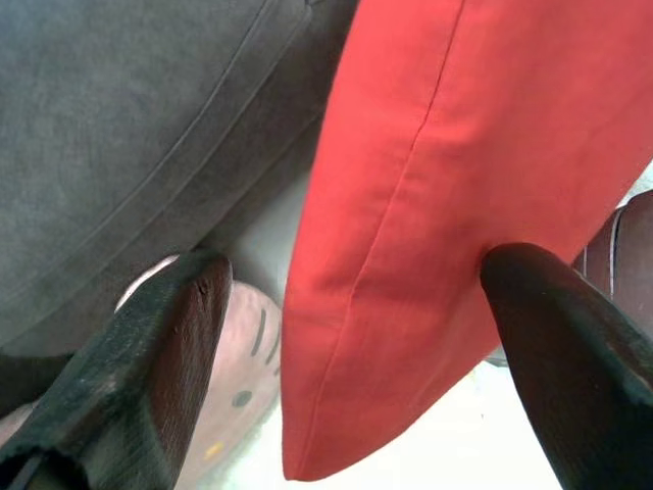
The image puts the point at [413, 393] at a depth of 0.117 meters.
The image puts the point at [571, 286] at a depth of 0.075 meters.
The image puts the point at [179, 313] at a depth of 0.069 meters.
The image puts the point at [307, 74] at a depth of 0.471 meters.
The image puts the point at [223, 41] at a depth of 0.405 meters.
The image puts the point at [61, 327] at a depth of 0.447 meters.
